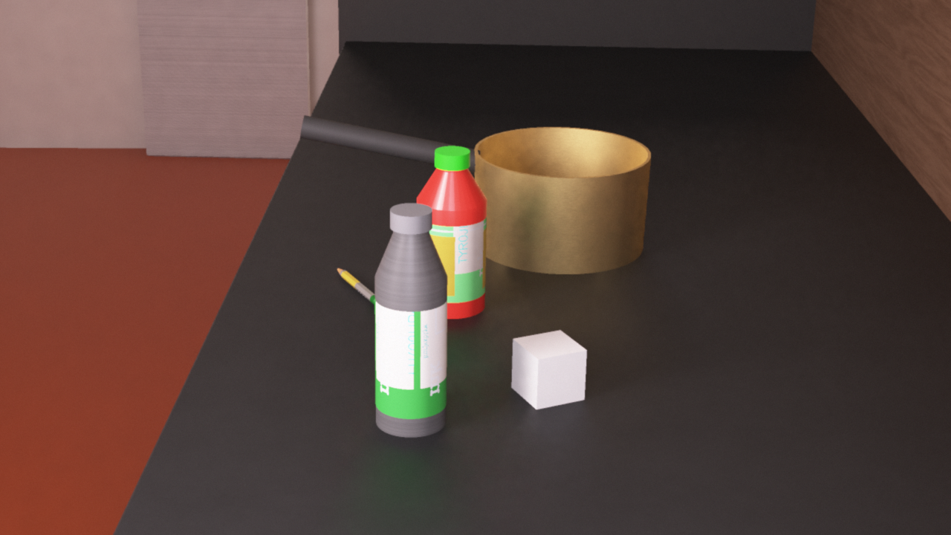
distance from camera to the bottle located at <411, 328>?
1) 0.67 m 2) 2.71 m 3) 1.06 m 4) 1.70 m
3

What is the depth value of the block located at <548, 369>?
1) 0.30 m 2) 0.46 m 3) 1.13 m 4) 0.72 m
3

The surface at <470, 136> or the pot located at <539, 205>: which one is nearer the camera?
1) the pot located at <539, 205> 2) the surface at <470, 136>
1

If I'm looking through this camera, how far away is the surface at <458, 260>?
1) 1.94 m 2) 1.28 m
2

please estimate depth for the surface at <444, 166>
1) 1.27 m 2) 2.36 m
1

